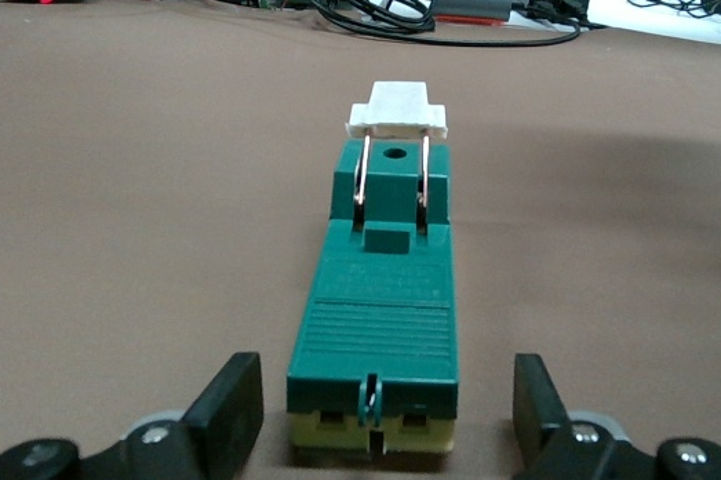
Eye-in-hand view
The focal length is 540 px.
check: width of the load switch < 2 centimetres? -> No
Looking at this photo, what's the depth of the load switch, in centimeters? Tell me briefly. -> Close to 15.5 centimetres.
